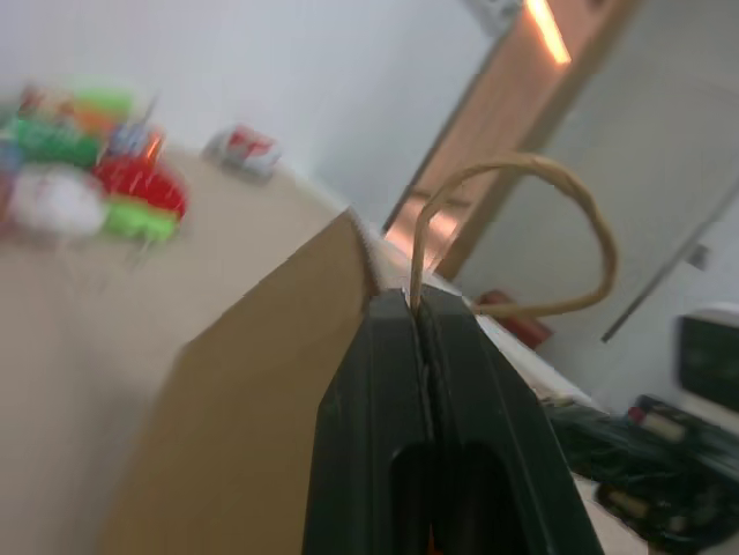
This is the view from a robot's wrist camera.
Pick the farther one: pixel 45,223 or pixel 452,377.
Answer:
pixel 45,223
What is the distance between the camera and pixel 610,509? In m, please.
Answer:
0.183 m
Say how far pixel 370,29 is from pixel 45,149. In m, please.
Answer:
0.616 m
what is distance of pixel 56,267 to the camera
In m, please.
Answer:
0.326 m
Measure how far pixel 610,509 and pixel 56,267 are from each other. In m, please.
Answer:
0.373 m
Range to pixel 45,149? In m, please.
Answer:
0.385 m
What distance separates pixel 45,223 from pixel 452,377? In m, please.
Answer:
0.365 m
